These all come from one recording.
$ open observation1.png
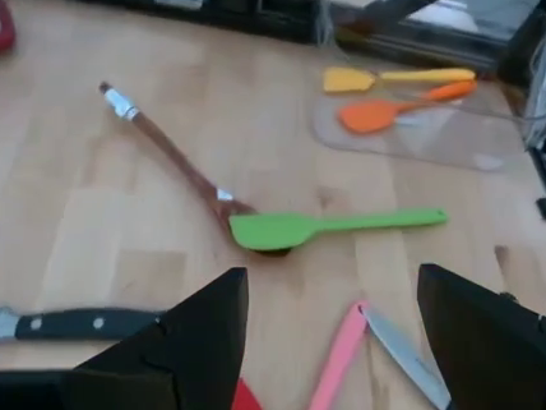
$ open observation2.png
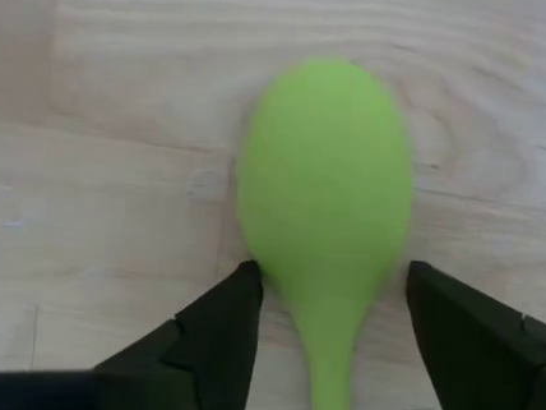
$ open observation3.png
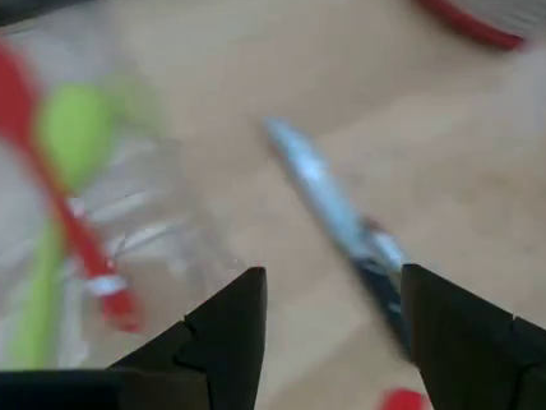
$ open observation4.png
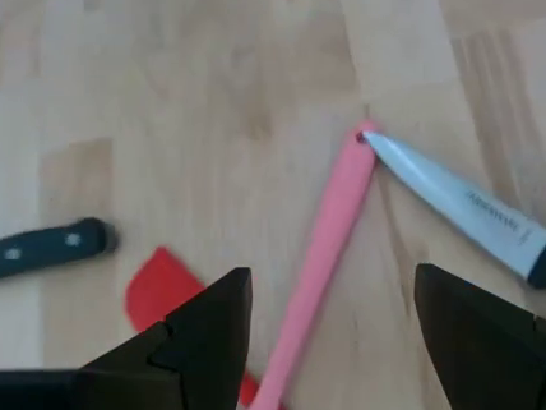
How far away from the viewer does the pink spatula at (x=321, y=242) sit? I'd say 182 mm.
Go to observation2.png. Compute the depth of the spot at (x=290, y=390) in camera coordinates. Depth: 94 mm.
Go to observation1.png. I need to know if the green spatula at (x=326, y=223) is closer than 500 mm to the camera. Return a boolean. True
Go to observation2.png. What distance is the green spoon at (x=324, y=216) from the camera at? Depth: 86 mm.
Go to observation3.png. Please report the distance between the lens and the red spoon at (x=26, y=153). It's roughly 255 mm from the lens.
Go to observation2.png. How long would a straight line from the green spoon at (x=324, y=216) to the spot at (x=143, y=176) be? My estimate is 40 mm.
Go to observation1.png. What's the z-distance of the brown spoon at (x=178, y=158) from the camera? The camera is 349 mm from the brown spoon at (x=178, y=158).
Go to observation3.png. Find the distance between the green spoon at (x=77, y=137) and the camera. I'd estimate 263 mm.
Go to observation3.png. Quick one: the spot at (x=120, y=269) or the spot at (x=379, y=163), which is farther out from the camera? The spot at (x=379, y=163) is further away.
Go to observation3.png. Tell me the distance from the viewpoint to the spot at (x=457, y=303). About 79 mm.
